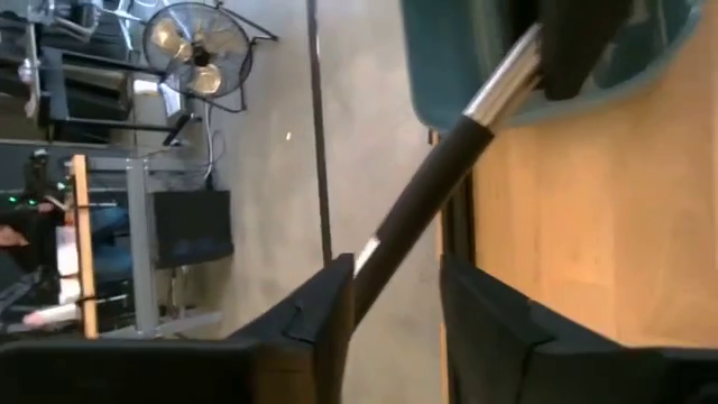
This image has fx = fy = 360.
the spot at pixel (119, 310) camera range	244.4 centimeters
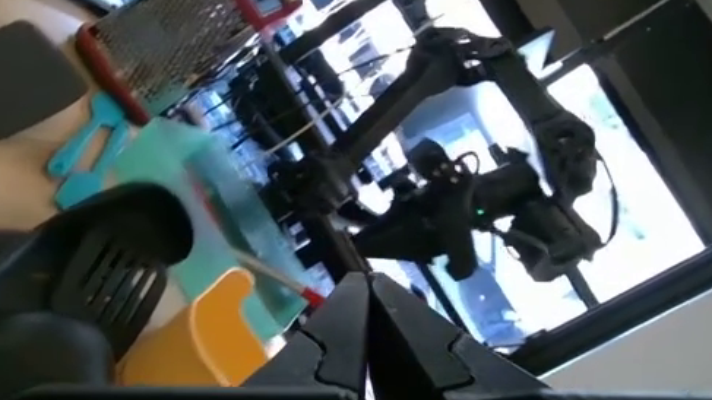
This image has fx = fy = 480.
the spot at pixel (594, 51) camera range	315.3 centimeters
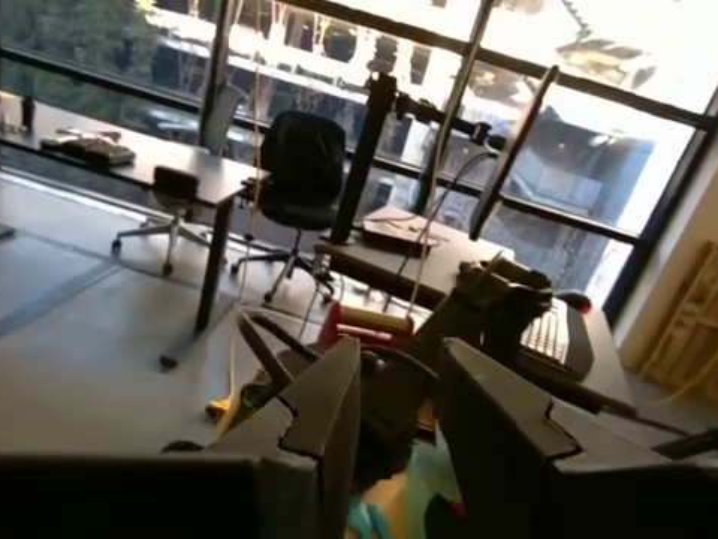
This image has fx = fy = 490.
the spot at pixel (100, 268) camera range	276.0 centimeters
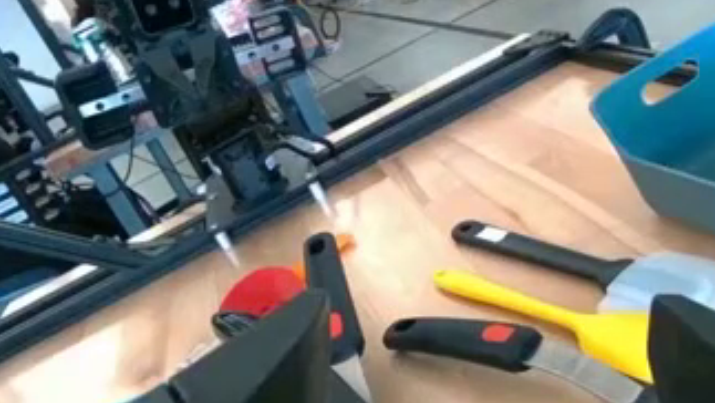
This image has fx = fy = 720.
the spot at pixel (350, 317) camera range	40.8 centimeters
